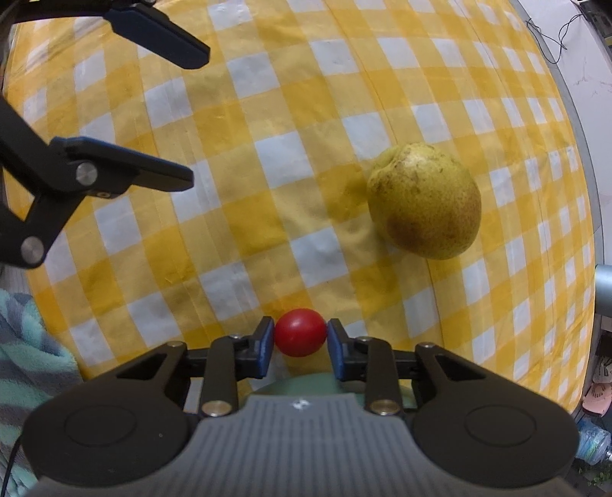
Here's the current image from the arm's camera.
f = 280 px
Input: Depth estimate for the point at column 371, row 232, please. Roughly is fine.
Output: The camera sees the point at column 371, row 232 at a depth of 17 cm.
Input: If you measured from the camera, would the small red tomato @ column 300, row 332 or the point at column 79, row 200 be closer?
Output: Of the small red tomato @ column 300, row 332 and the point at column 79, row 200, the lower depth value goes to the point at column 79, row 200.
Input: which one closer to camera, the point at column 85, row 250 or the point at column 266, row 466?
Output: Of the point at column 85, row 250 and the point at column 266, row 466, the camera is closer to the point at column 266, row 466.
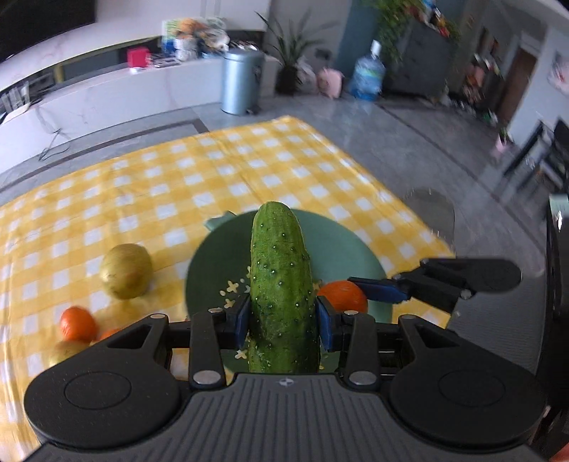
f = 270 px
Input: Depth estimate for the cucumber @ column 281, row 284, please. Roughly is fine.
Output: The camera sees the cucumber @ column 281, row 284 at a depth of 13 cm.
Input: If you measured from the camera, would the point at column 239, row 258 or the worktop @ column 149, row 178 be closer?
Output: Of the point at column 239, row 258 and the worktop @ column 149, row 178, the lower depth value goes to the point at column 239, row 258.
Input: which one closer to camera, the point at column 197, row 170 or the point at column 329, row 113?
Output: Of the point at column 197, row 170 and the point at column 329, row 113, the camera is closer to the point at column 197, row 170.
